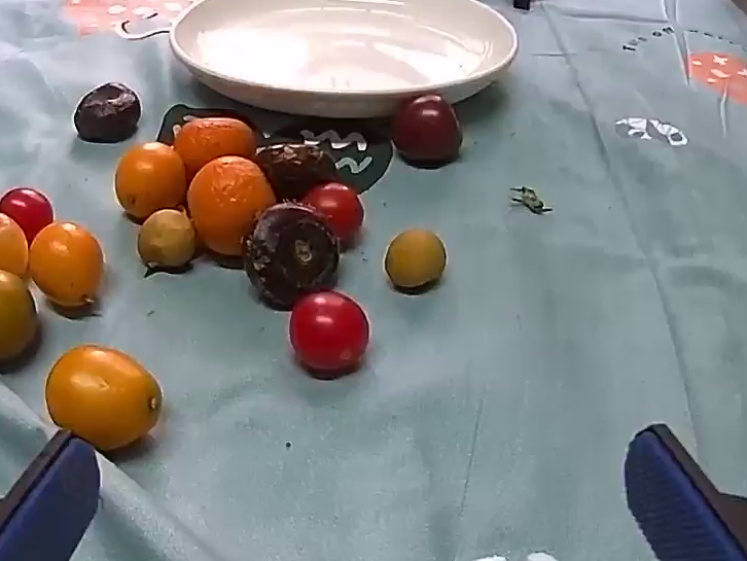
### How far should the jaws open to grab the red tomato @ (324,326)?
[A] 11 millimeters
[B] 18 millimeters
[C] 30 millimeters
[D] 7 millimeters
C

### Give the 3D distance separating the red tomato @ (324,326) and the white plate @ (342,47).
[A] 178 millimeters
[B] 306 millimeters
B

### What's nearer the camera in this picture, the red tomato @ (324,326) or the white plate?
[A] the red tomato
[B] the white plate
A

